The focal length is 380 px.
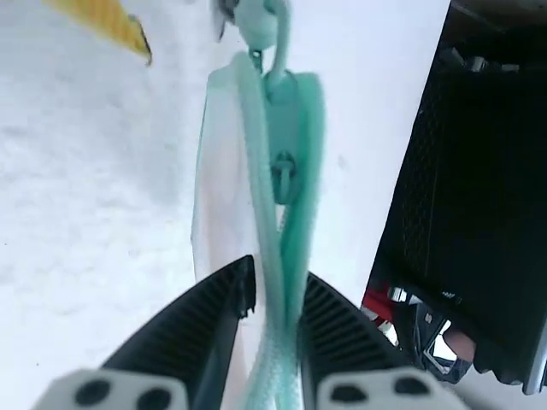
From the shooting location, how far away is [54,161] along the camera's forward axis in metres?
0.263

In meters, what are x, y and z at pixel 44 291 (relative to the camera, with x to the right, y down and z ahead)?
(-0.174, 0.064, 0.284)

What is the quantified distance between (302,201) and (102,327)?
271mm

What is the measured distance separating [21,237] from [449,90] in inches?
29.38

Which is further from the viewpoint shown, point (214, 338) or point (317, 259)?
point (317, 259)

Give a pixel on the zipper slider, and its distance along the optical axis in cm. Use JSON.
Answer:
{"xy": [282, 163], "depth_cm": 12.6}

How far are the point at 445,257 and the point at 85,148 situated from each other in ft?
2.160

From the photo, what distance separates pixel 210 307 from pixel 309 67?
1.065ft

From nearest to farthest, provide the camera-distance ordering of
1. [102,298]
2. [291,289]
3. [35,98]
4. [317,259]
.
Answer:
[291,289] → [35,98] → [102,298] → [317,259]

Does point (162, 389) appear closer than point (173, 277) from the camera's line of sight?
Yes

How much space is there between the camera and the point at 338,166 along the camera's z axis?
448mm

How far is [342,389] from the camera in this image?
77 millimetres

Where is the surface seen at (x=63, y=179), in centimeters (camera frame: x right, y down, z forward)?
(-15.2, -1.8, 27.0)

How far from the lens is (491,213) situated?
0.650 metres

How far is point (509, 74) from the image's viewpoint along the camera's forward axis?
682 mm

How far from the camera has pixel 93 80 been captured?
264mm

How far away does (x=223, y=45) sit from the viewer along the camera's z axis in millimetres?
317

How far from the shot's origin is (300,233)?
123 millimetres
